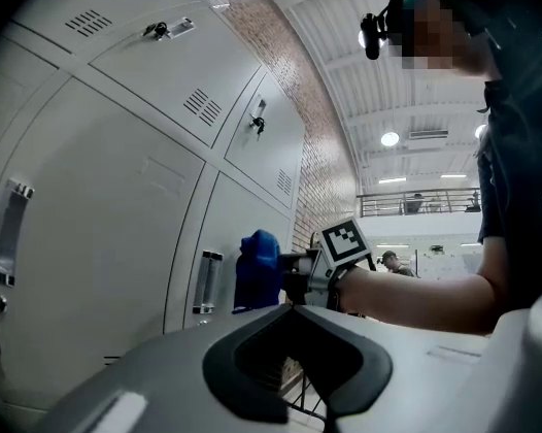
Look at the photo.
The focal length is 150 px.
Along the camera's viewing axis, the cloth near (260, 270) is 23.3 cm out.
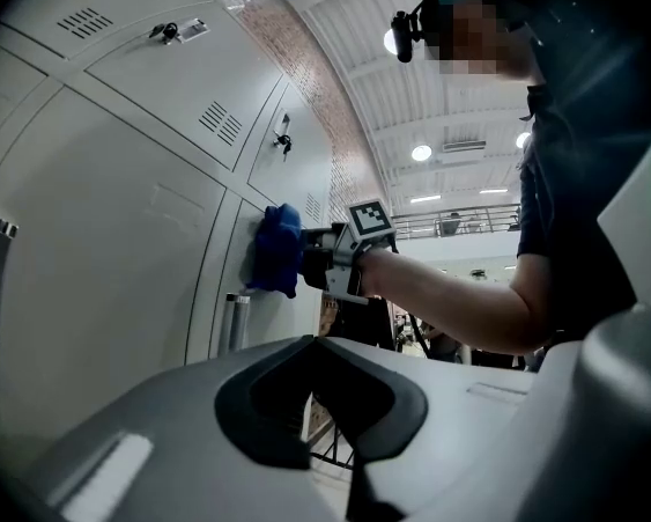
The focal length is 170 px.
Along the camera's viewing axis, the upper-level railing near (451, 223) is 485.6 cm out.
